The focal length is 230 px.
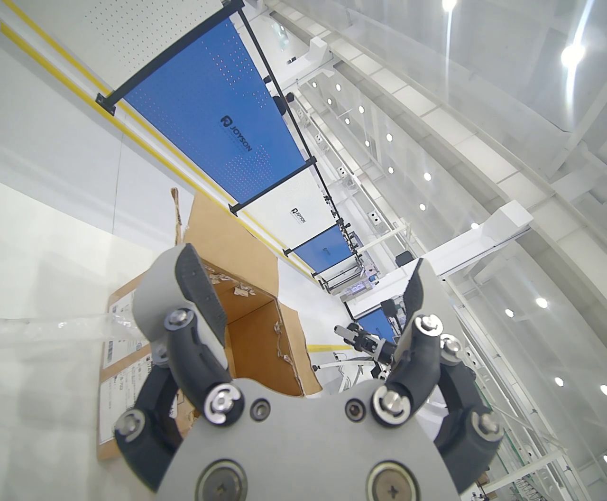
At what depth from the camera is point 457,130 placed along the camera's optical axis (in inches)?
271.05

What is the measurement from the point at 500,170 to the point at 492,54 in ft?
10.380

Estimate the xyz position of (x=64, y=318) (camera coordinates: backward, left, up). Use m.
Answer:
(-0.292, 0.340, -0.093)

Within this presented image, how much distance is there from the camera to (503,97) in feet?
19.427

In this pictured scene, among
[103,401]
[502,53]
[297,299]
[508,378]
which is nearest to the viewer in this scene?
[103,401]

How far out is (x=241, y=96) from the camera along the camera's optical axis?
178.7 centimetres

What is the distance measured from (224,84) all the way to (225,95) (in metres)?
0.075

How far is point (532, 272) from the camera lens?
6360mm

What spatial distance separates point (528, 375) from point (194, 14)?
38.012ft

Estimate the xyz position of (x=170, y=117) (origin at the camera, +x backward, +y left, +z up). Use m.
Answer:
(-1.718, 1.099, 1.046)

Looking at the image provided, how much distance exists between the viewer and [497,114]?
20.581 feet

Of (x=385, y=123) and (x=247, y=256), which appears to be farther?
(x=385, y=123)

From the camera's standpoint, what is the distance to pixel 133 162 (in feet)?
4.931

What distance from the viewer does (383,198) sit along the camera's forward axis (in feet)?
29.204

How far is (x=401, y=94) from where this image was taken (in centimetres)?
767.8

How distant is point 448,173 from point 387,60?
16.007ft

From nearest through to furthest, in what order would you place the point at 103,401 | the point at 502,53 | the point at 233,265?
1. the point at 103,401
2. the point at 233,265
3. the point at 502,53

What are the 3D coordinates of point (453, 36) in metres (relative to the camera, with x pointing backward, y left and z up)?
(-6.098, -4.248, 6.328)

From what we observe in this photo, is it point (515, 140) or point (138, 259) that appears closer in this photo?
point (138, 259)

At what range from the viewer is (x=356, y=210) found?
8.665 meters

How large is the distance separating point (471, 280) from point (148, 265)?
401.38 inches

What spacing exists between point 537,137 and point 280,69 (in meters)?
9.503
